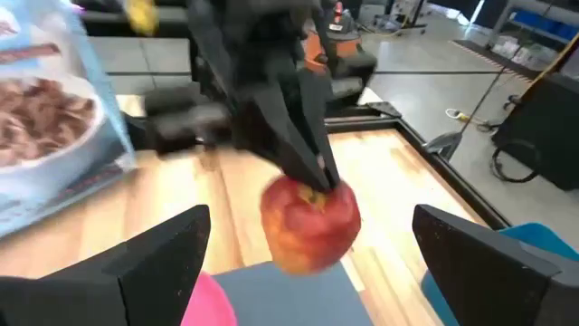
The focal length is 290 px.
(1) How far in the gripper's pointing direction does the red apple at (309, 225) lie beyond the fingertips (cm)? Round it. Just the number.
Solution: 5
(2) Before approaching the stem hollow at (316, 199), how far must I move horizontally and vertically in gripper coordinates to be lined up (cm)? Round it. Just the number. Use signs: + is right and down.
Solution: [1, 3]
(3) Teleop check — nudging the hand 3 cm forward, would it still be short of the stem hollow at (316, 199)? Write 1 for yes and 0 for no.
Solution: 1
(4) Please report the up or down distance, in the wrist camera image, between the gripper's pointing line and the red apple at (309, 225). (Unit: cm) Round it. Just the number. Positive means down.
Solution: 4
